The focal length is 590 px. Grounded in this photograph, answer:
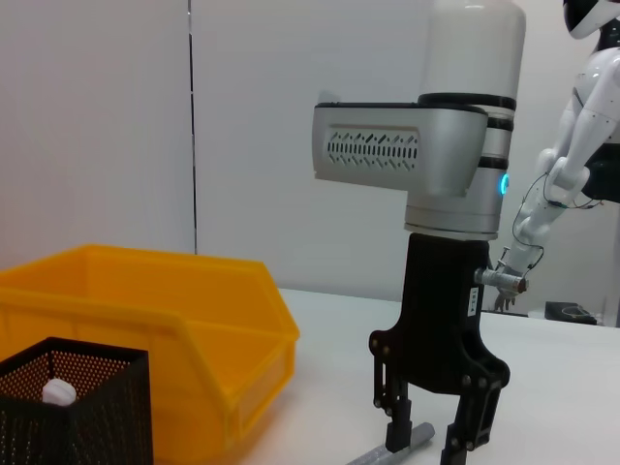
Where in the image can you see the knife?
(384,452)

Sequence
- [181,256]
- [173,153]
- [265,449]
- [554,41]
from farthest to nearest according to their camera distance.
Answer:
[554,41] > [173,153] > [181,256] > [265,449]

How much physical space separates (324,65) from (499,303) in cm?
159.2

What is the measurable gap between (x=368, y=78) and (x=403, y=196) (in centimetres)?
15.9

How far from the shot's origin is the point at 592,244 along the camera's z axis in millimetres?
2385

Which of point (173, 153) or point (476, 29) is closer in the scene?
point (476, 29)

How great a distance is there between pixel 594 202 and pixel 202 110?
1.971 meters

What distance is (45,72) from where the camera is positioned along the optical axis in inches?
23.31

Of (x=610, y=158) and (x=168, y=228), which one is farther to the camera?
(x=610, y=158)

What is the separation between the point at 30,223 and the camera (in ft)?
1.943

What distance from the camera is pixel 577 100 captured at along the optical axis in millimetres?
1951

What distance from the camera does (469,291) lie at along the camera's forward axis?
314 millimetres

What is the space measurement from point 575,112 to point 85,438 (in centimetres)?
202.9

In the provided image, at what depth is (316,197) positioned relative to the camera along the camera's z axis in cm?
81.6

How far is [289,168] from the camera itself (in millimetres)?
818

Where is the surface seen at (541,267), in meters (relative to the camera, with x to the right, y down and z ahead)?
(0.981, 0.138, 2.454)

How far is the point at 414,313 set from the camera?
1.079 ft

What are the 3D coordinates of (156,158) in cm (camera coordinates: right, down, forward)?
(-19.1, -9.9, 77.1)
